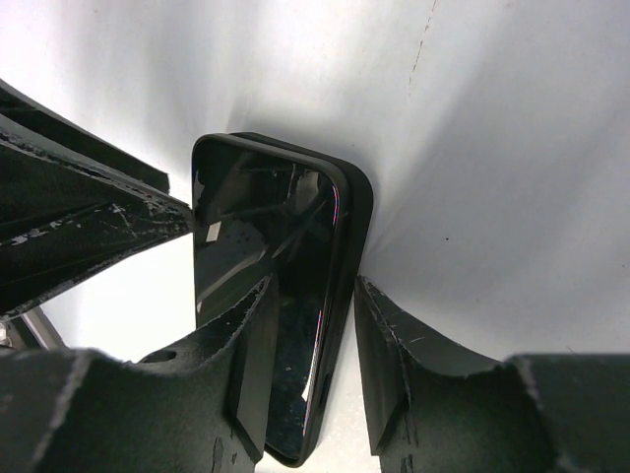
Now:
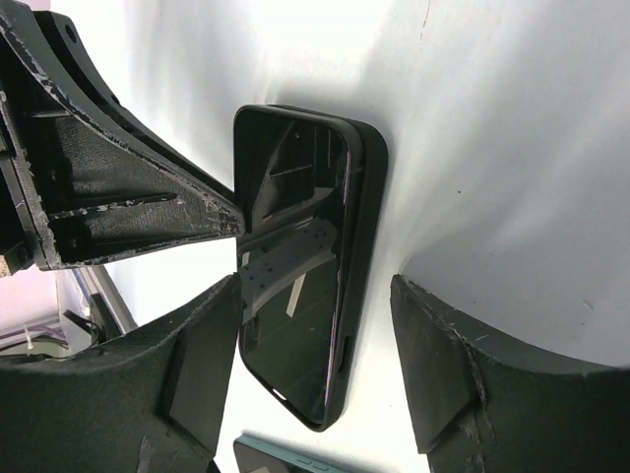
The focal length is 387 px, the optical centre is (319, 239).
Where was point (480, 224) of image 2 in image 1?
[468, 272]
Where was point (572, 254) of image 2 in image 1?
[558, 306]
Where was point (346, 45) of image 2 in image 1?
[327, 78]
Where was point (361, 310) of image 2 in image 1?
[341, 347]
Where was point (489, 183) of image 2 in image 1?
[479, 234]
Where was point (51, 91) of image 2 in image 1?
out of view
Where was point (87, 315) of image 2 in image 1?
[5, 336]
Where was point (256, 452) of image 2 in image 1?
out of view
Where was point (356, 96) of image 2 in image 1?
[337, 132]
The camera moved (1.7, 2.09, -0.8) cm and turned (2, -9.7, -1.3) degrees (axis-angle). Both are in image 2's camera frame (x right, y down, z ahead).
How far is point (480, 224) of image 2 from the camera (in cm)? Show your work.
In image 1: (468, 272)
Lens distortion: small
With the camera's turn undone = (468, 272) rotated by (-2, 9.7, 1.3) degrees = (549, 294)
Parallax in y = 294 − 224 = 70 px
Pixels from centre = 294 − 239 = 55 px
Depth = (focal length × move down − pixels from centre × move ahead) ÷ parallax = (387 × 2.09 − 55 × (-0.8)) ÷ 70 = (808.83 − (-44)) ÷ 70 = 852.83 ÷ 70 = 12.2 cm
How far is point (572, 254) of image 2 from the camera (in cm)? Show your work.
In image 1: (558, 306)
Lens distortion: small
With the camera's turn undone = (558, 306) rotated by (-2, 9.7, 1.3) degrees = (660, 337)
Parallax in x = 660 − 572 = 88 px
Pixels from centre = 660 − 319 = 341 px
Depth = (focal length × move right − pixels from centre × move ahead) ÷ parallax = (387 × 1.7 − 341 × (-0.8)) ÷ 88 = (657.9 − (-272.8)) ÷ 88 = 930.7 ÷ 88 = 10.6 cm
